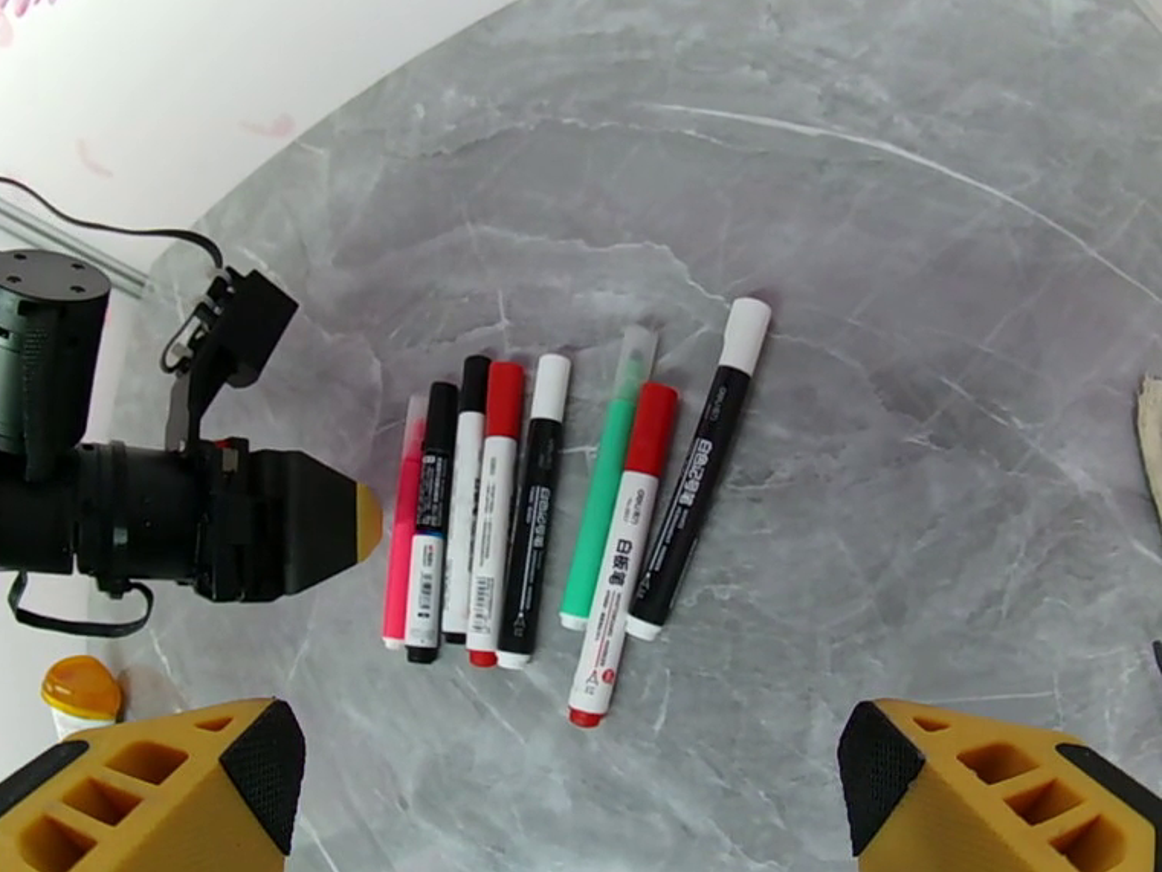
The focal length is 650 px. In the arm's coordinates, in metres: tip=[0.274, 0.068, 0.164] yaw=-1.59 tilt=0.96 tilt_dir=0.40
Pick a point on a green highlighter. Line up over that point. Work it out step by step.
Green highlighter: pixel (600, 494)
Going straight down, the gripper lands at: (790, 688)
Offset right in the image: about -0.072 m
Offset up in the image: about 0.086 m
Image right, in the arm's axes = (cos(yaw), sin(yaw)) = (cos(-1.59), sin(-1.59)) = (-0.019, -1.000)
Image up, in the arm's axes = (-sin(yaw), cos(yaw)) = (1.000, -0.019)
Move = offset right * image right + offset up * image up = -0.072 * (-0.019, -1.000) + 0.086 * (1.000, -0.019) = (0.087, 0.070) m
New position = tip + move = (0.274, 0.068) + (0.087, 0.070) = (0.361, 0.138) m
Length of the move = sqrt(0.087^2 + 0.070^2) = 0.112 m
Lined up before moving (within 0.02 m)? 0.112 >= 0.02, so no
